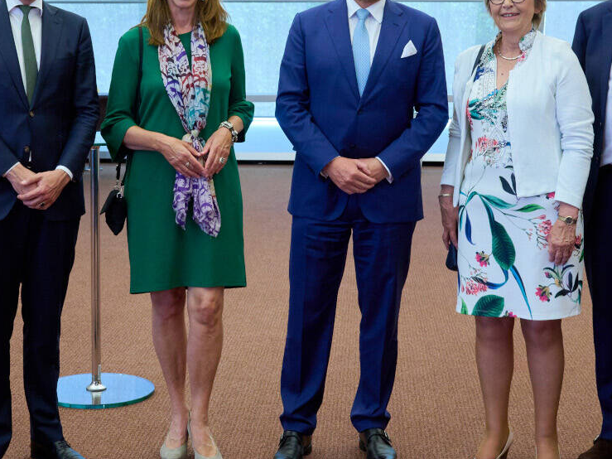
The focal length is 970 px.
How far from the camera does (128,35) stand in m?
3.14

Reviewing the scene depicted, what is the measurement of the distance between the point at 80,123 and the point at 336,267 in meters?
0.98

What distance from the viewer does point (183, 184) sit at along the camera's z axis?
10.5ft

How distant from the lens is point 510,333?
3268 millimetres

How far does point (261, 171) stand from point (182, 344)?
9208mm

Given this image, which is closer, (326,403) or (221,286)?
(221,286)

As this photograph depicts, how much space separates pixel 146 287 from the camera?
321cm

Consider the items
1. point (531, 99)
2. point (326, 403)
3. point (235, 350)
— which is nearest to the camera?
point (531, 99)

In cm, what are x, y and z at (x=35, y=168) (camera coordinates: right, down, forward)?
(-86, -19, 307)

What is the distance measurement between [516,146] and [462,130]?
23 centimetres

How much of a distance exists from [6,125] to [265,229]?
5.23 metres

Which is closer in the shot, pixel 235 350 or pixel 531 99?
pixel 531 99

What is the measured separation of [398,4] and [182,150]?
90 cm

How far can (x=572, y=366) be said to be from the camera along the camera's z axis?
451 centimetres

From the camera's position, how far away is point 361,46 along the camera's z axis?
3221 mm

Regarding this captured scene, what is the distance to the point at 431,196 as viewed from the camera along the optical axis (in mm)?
10231

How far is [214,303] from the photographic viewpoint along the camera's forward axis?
3283 millimetres

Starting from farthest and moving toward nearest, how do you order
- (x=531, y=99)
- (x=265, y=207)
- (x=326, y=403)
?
1. (x=265, y=207)
2. (x=326, y=403)
3. (x=531, y=99)

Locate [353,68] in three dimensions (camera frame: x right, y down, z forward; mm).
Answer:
(156, -533, 3185)

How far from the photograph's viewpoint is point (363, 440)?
3.43 metres

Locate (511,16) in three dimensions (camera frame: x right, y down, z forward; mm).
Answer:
(642, -667, 3001)

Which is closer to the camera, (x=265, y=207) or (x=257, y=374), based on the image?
(x=257, y=374)

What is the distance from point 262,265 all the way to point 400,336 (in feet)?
6.55
